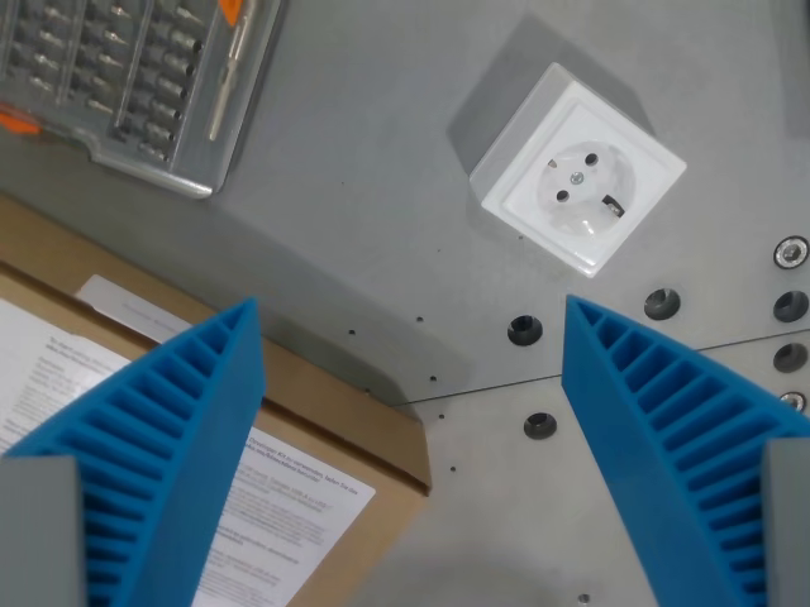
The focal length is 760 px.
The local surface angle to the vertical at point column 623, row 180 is 32 degrees.
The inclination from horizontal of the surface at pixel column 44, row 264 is 89 degrees.
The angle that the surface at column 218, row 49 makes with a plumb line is 86 degrees.
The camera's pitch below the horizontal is 64 degrees.
